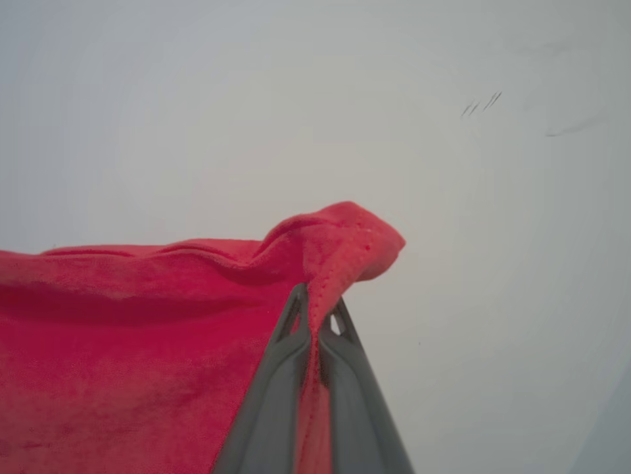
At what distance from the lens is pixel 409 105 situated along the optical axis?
36.1cm

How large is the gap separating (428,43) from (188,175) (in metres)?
0.320

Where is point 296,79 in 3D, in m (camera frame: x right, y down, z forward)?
(-0.021, -0.181, 0.372)

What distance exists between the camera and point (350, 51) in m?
0.362

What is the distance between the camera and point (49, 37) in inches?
14.98

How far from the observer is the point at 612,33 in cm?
32.1

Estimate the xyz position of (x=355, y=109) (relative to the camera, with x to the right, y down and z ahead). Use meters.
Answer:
(0.047, -0.147, 0.372)

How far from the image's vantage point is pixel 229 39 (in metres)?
0.375

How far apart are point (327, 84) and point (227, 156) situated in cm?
14.6

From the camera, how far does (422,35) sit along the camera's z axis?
349 mm

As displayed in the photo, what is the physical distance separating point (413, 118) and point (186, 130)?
0.889 ft

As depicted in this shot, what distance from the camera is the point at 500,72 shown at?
1.112ft

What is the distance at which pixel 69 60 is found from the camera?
0.386 meters

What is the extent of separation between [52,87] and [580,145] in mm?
631

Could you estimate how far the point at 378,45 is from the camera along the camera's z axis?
1.172ft

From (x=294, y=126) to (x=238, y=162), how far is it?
0.082 m

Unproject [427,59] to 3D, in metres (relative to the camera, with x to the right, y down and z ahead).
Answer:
(0.122, -0.193, 0.350)

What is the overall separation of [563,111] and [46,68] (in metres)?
0.610
